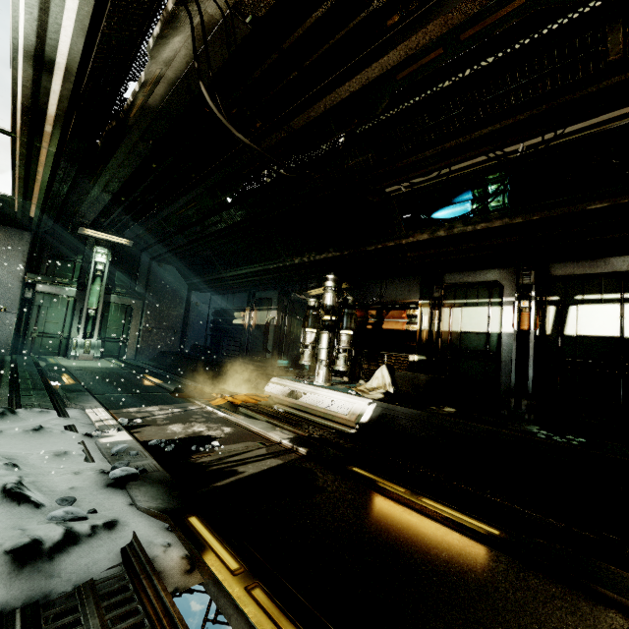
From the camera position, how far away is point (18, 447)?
291cm

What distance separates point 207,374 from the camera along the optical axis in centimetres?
916

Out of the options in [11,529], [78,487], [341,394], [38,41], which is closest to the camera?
[11,529]

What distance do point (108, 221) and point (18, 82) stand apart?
8.46m

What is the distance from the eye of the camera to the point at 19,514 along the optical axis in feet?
5.72

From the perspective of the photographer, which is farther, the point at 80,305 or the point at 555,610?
the point at 80,305

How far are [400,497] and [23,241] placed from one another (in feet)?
43.5

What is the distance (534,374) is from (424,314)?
230 centimetres

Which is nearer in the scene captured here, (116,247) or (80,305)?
(80,305)

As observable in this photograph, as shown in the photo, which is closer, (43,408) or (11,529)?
(11,529)

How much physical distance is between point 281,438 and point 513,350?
165 inches

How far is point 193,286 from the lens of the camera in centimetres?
1360

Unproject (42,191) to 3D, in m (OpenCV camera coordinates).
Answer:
(-6.02, -2.73, 6.96)

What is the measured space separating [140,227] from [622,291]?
1253cm

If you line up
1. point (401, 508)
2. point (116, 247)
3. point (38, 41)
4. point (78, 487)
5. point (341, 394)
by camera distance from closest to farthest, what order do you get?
point (78, 487)
point (401, 508)
point (38, 41)
point (341, 394)
point (116, 247)

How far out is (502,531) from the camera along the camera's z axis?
2.33 meters

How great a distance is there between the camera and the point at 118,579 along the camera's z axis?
1585mm

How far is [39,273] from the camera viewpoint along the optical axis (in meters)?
10.5

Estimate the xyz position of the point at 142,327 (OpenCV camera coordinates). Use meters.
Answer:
(-6.93, 0.53, 12.63)

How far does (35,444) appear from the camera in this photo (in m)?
3.05

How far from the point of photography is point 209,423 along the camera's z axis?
15.0 ft

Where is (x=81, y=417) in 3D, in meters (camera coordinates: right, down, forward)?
(-3.13, 1.38, 4.22)

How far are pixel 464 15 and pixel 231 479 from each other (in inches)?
198
